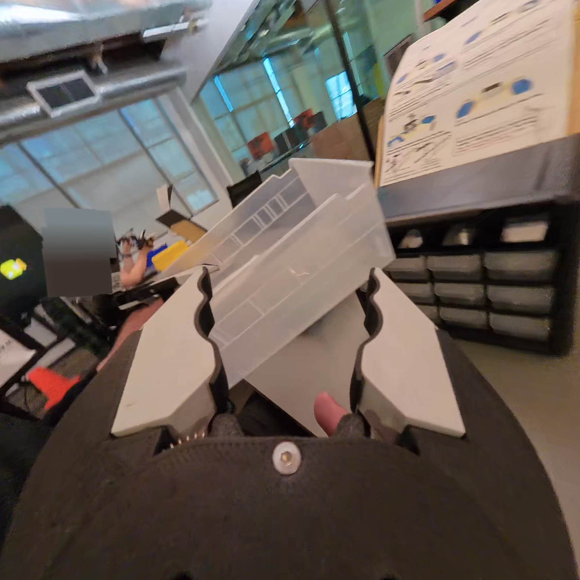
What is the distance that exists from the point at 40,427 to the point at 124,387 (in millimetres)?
363

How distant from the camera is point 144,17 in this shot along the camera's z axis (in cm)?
262.8

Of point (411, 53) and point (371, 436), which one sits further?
point (411, 53)

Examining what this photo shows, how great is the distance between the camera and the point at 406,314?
0.310ft

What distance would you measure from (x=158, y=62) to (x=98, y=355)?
4.780 m

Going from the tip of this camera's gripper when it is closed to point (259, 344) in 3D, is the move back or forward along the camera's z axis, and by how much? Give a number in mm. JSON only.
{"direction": "forward", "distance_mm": 106}

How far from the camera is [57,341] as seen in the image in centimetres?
313.1

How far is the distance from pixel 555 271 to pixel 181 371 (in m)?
0.342

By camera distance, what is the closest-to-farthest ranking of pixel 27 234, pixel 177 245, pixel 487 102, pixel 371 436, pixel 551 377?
pixel 371 436 → pixel 551 377 → pixel 487 102 → pixel 177 245 → pixel 27 234

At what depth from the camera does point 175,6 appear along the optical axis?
273.2 cm

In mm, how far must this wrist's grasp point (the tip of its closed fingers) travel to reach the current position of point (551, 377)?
355

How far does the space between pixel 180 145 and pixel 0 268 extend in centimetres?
366.5

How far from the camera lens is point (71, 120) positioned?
3.831 m

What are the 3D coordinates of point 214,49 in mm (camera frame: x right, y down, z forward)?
(-1078, -3413, 3452)

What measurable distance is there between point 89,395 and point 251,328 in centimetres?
17.9

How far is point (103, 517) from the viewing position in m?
0.042

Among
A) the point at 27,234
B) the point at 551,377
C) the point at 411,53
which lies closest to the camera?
the point at 551,377

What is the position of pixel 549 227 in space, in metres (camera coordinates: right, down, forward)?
(0.245, -0.059, 0.230)

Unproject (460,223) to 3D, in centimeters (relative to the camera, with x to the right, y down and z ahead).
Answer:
(18.3, -7.2, 26.2)

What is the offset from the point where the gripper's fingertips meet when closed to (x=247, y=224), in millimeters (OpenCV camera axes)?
(-66, -88, 227)

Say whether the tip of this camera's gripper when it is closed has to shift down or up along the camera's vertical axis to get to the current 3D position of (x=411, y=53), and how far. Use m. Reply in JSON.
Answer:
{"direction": "up", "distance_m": 0.557}

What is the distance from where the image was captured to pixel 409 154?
515 millimetres

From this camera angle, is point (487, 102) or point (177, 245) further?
point (177, 245)

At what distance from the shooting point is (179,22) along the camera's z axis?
10.113 feet

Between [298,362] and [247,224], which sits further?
[298,362]

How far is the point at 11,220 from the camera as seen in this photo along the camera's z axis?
256.3 centimetres

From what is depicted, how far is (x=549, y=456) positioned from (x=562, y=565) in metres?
0.311
